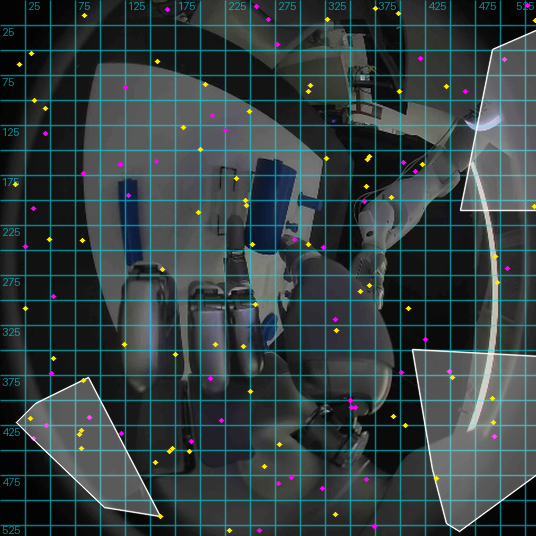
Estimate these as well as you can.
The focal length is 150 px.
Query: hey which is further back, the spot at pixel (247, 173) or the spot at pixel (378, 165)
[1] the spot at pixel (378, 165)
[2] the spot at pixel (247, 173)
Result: [1] the spot at pixel (378, 165)
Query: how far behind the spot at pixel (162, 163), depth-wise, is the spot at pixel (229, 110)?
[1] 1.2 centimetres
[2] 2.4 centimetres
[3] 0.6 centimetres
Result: [2] 2.4 centimetres
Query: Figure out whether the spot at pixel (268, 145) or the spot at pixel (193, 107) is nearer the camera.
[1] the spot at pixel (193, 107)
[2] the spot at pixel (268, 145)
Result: [1] the spot at pixel (193, 107)
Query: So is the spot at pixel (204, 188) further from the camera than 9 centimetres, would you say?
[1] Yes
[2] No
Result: [1] Yes
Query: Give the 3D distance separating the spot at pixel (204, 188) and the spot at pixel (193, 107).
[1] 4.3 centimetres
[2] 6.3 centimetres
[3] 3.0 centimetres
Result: [2] 6.3 centimetres
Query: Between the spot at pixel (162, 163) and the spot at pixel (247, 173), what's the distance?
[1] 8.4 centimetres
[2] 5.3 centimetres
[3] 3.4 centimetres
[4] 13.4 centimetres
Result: [1] 8.4 centimetres
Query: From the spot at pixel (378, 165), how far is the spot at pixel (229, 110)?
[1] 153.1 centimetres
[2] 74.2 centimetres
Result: [1] 153.1 centimetres
